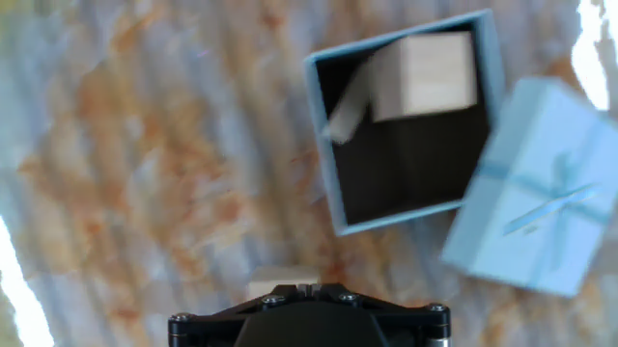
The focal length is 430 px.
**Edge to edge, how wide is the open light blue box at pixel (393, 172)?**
Maybe 16.3 centimetres.

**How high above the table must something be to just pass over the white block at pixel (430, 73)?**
It reaches 7.2 centimetres.

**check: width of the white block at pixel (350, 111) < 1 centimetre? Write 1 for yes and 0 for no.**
0

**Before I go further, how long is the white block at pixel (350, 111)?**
That's around 6.6 centimetres.

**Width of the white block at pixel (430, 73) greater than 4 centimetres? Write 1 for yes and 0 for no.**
1

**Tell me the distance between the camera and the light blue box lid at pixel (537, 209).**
Maybe 35.3 centimetres.

